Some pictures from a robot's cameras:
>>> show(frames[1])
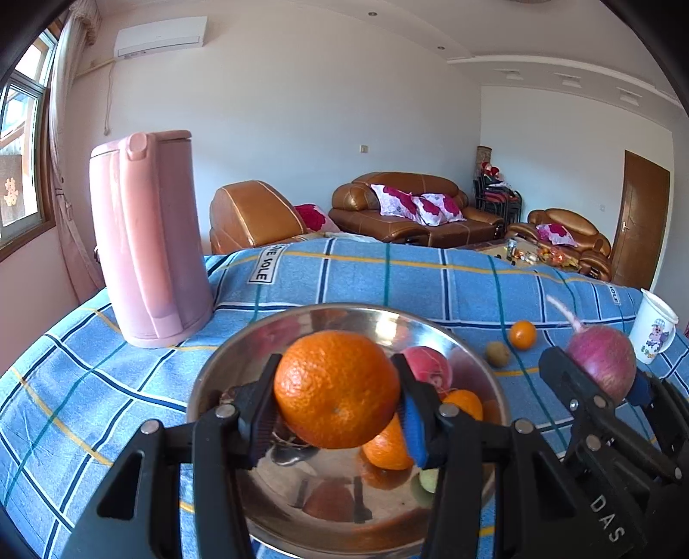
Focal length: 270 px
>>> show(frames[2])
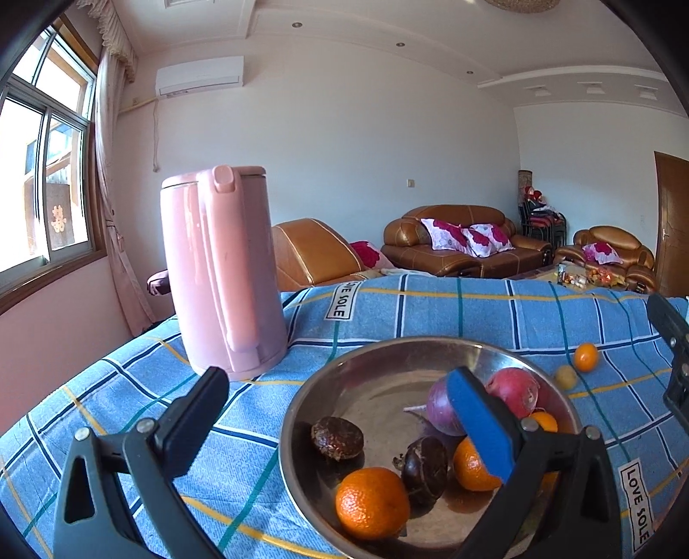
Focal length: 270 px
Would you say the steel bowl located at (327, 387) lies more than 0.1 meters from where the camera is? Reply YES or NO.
YES
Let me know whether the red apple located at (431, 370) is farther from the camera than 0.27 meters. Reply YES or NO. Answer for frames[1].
NO
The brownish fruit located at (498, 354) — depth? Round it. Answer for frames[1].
around 0.2 meters
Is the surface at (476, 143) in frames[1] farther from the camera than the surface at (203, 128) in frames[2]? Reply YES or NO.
YES
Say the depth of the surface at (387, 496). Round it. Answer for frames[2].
around 0.1 meters
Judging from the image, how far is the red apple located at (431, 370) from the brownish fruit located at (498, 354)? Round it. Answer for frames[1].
around 0.1 meters
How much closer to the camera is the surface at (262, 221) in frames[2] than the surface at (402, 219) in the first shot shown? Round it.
1.9 meters
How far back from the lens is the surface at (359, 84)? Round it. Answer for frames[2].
around 2.1 meters
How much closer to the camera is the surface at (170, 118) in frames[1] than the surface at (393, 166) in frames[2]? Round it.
1.1 meters
